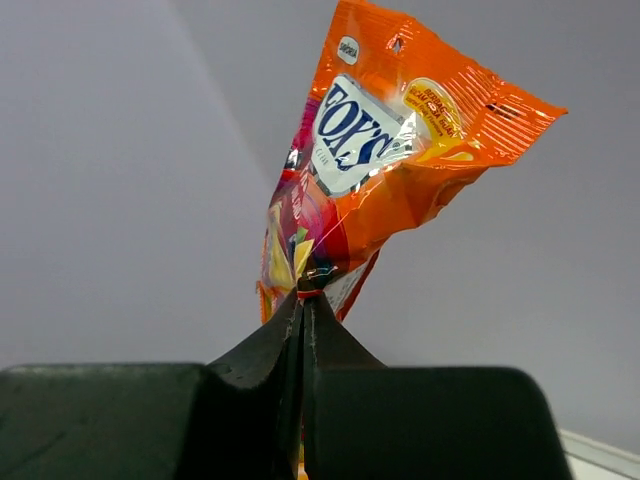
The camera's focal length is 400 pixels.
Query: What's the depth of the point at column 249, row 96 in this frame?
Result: 571 mm or so.
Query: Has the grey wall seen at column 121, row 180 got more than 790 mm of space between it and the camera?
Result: no
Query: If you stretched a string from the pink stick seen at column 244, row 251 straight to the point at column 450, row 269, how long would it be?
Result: This photo doesn't show any pink stick.
